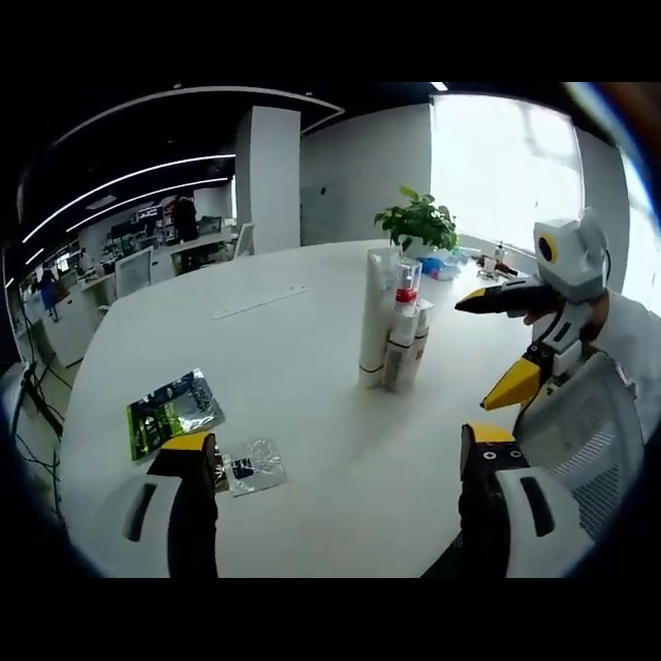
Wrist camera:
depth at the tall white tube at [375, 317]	9.4 inches
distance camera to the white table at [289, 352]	14.5 inches
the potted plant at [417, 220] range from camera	32.0 inches
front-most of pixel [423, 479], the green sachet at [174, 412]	Pixel [423, 479]
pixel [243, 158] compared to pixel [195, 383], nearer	Pixel [195, 383]
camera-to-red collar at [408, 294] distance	10.3 inches
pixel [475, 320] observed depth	19.2 inches
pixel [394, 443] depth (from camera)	8.9 inches
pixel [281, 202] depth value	101.2 inches
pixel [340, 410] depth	10.6 inches
